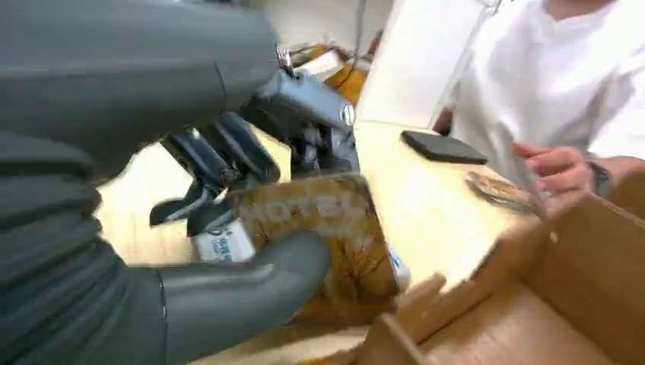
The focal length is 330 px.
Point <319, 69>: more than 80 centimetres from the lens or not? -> Nope.
